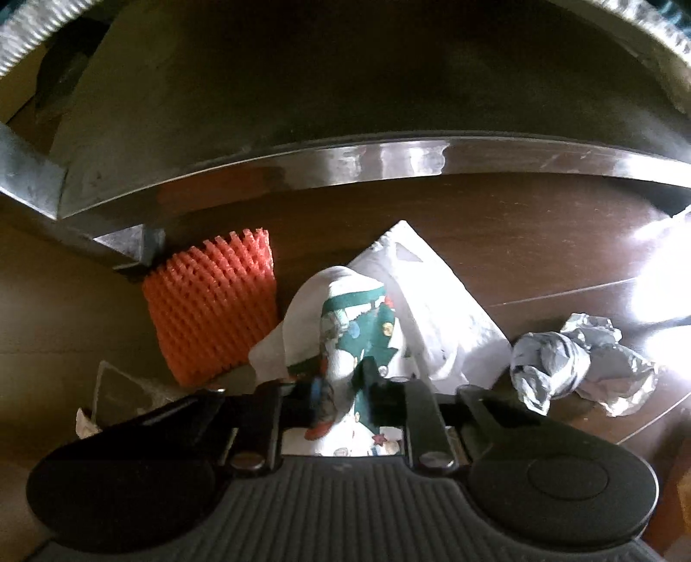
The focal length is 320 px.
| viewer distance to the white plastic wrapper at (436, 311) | 191 mm |
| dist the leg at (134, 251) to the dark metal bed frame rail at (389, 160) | 170 mm |
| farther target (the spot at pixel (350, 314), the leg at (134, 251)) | the leg at (134, 251) |
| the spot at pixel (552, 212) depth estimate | 212 mm |
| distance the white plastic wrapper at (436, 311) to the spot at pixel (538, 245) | 101 mm |
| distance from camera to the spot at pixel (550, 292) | 203 mm |
